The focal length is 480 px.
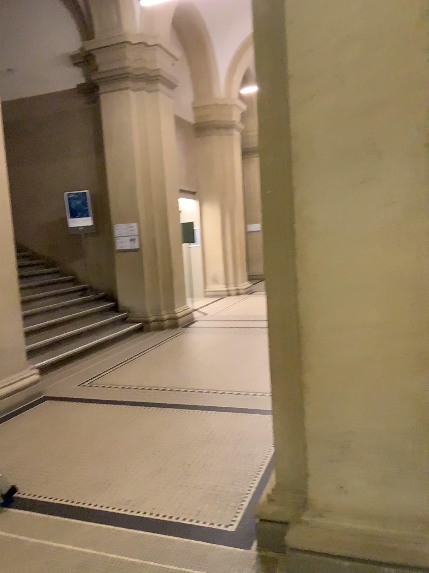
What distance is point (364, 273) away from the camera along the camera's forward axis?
190cm

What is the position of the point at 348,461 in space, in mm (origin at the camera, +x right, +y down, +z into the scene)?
(566, 748, 2020)

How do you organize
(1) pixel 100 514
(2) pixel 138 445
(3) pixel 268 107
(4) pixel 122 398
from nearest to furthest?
(3) pixel 268 107
(1) pixel 100 514
(2) pixel 138 445
(4) pixel 122 398

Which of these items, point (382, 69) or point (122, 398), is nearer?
point (382, 69)

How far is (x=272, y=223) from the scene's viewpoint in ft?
7.22

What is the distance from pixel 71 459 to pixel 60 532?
0.87 m

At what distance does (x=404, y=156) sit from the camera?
71.1 inches

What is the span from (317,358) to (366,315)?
27 centimetres

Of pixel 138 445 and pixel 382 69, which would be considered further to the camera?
pixel 138 445

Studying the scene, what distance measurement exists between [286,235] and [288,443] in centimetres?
99

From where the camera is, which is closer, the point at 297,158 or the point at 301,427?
the point at 297,158

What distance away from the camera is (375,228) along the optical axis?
1869 millimetres

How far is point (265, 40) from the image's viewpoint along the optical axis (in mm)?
2104

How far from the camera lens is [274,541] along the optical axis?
227 centimetres

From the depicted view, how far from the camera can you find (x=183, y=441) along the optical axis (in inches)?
140

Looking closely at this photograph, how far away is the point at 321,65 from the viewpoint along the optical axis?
1.86m

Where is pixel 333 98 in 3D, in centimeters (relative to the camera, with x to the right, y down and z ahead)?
(46, -73, 187)

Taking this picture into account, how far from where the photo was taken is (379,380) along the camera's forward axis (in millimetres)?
1935

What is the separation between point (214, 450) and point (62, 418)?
5.04 feet

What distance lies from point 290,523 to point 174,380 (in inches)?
112

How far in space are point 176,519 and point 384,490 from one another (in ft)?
3.80

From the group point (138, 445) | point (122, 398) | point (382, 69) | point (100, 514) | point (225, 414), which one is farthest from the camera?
point (122, 398)

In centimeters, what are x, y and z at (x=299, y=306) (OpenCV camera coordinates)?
(36, 9, 206)
